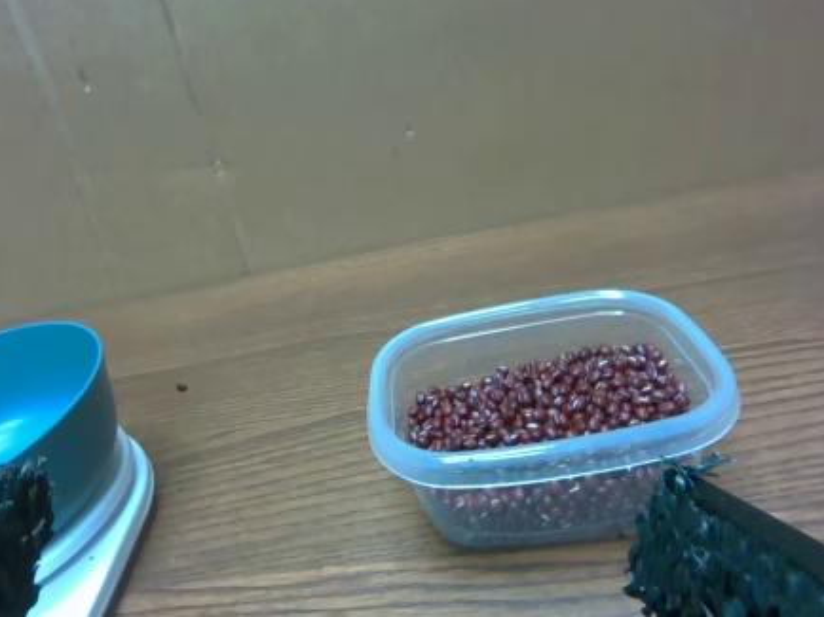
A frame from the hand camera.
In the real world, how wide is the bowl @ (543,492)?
Approx. 150 mm
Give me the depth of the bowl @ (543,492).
Approx. 254 mm
